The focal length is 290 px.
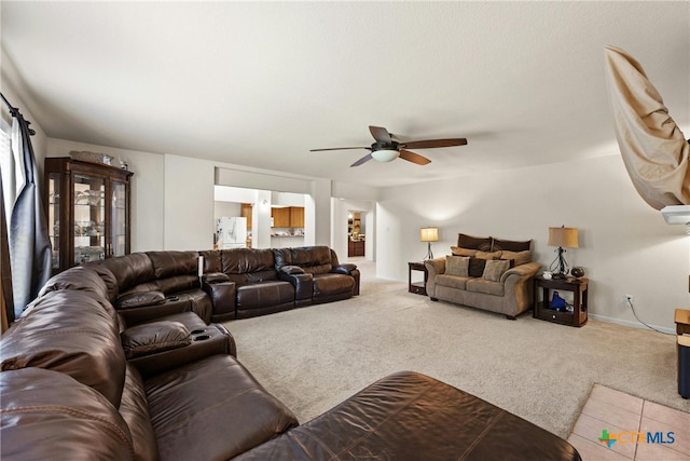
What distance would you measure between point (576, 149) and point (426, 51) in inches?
130

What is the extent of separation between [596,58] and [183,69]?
2.70 metres

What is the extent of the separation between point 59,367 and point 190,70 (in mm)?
1935

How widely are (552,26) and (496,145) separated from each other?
2314 millimetres

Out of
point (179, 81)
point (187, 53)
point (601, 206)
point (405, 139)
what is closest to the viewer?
point (187, 53)

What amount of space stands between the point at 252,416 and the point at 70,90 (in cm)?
288

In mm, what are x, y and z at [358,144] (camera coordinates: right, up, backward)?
(176, 1124, -3807)

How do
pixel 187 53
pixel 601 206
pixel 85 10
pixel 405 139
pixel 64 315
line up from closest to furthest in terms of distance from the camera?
pixel 64 315 → pixel 85 10 → pixel 187 53 → pixel 405 139 → pixel 601 206

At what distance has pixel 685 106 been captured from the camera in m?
2.47

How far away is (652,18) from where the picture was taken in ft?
4.88

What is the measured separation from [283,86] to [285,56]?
0.42 meters

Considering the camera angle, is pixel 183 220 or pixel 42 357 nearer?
pixel 42 357

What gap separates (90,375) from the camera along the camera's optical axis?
88 cm

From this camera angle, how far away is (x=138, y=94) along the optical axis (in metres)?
2.42

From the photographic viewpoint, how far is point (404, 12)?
1462 mm

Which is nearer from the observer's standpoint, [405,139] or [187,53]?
[187,53]

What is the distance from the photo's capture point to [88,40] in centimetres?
171

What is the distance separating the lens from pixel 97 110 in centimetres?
280

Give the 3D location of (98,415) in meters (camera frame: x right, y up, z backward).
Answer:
(-0.56, -0.42, -0.67)

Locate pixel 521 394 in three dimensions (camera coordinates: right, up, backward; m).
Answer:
(1.38, -1.28, -2.28)

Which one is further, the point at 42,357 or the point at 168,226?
the point at 168,226

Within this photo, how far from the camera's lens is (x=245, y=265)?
479cm

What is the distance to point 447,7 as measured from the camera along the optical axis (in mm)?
1423
